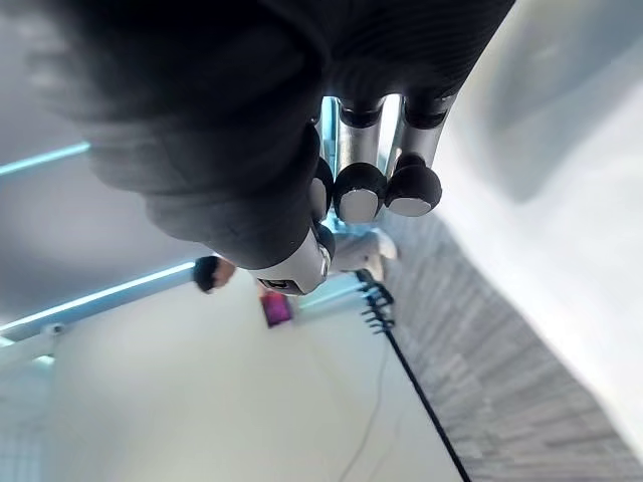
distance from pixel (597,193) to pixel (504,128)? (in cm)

4.3 cm

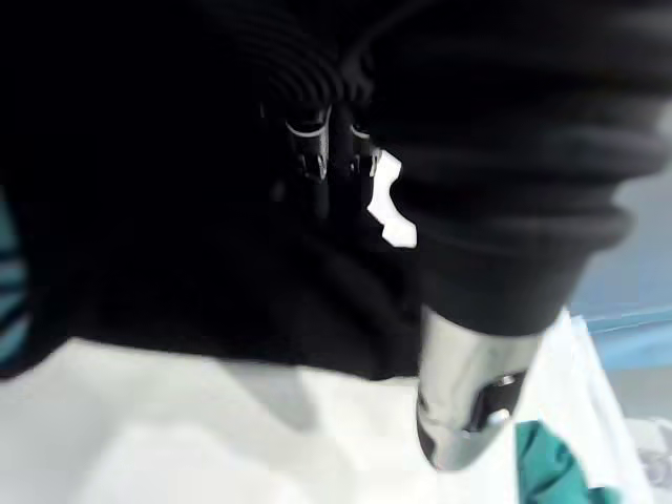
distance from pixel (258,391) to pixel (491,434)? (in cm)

9.0 cm

